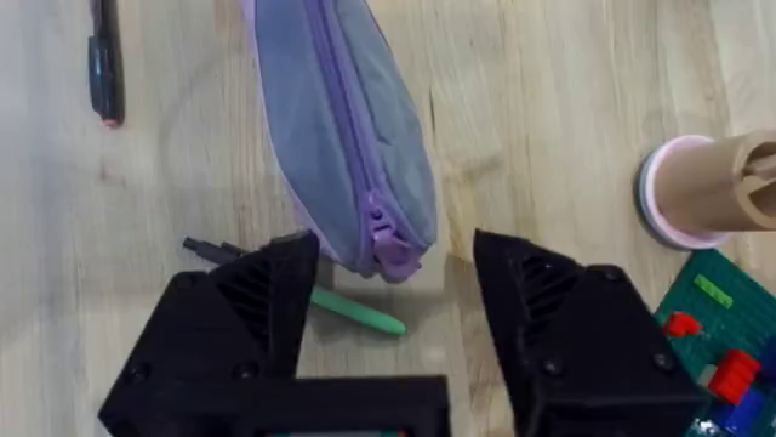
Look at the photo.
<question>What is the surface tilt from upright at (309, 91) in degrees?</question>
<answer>32°</answer>
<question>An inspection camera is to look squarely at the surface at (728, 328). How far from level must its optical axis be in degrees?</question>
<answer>85°</answer>
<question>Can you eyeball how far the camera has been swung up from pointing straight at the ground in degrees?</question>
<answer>8°</answer>
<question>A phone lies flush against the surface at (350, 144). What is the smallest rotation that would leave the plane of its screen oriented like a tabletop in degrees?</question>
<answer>11°</answer>
